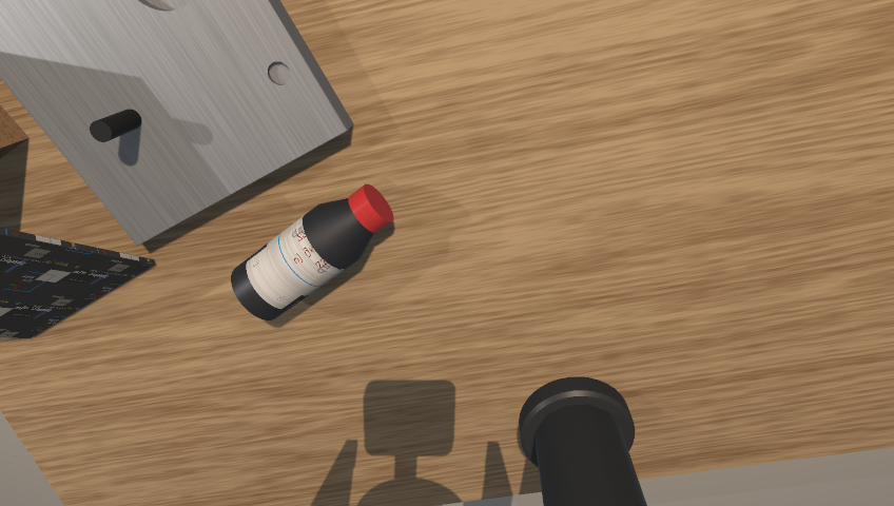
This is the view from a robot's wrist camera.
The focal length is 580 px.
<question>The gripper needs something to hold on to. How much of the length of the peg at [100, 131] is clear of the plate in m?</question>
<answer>0.033</answer>
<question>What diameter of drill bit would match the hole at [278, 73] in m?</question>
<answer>0.014</answer>
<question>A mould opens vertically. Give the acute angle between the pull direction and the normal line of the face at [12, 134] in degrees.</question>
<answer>90</answer>
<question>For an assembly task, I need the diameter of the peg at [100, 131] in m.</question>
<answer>0.012</answer>
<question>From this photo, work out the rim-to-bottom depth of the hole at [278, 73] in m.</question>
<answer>0.003</answer>
